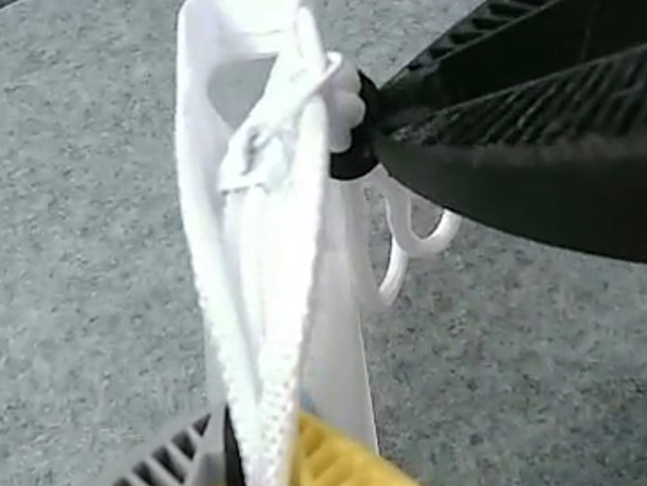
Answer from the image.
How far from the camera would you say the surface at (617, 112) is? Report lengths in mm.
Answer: 96 millimetres
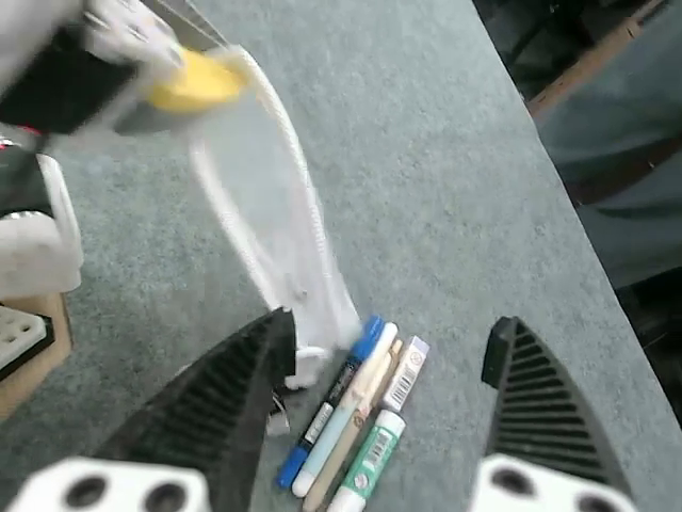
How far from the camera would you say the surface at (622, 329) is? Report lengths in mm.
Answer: 469 millimetres
